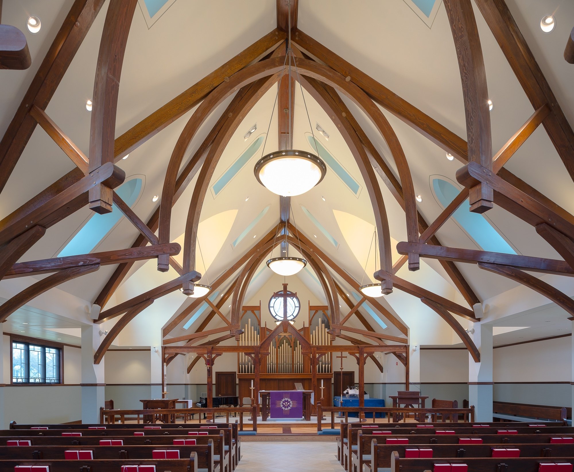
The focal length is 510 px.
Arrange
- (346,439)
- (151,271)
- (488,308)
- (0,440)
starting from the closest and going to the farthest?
(0,440) → (346,439) → (488,308) → (151,271)

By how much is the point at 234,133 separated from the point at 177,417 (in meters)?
13.5

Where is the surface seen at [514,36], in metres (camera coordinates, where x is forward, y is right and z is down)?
(6.29, 2.83, -2.49)

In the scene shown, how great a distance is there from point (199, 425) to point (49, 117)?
5943 millimetres

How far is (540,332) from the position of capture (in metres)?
15.5

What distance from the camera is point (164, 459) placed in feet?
17.4

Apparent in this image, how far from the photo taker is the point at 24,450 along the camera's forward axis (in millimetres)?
6012

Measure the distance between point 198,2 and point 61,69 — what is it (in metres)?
2.30

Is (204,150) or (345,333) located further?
(345,333)

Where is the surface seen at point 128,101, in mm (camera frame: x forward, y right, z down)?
(7941, -2485, -2118)

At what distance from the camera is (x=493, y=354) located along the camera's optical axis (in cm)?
2036

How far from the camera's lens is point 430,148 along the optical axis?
30.9 feet

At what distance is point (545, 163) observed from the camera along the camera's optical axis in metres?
7.53

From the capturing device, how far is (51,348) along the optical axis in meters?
18.0

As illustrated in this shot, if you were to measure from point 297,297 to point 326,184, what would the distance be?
1107 centimetres

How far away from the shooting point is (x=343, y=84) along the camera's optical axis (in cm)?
905

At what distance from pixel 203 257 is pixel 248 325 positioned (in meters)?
6.96

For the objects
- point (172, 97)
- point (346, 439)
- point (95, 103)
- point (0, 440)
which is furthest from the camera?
point (346, 439)

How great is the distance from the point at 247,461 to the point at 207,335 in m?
8.26

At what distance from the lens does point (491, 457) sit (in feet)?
18.8

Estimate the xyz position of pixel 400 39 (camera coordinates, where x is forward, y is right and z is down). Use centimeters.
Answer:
(770, 172, -300)

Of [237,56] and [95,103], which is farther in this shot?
[237,56]

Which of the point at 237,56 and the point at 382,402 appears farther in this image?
the point at 382,402
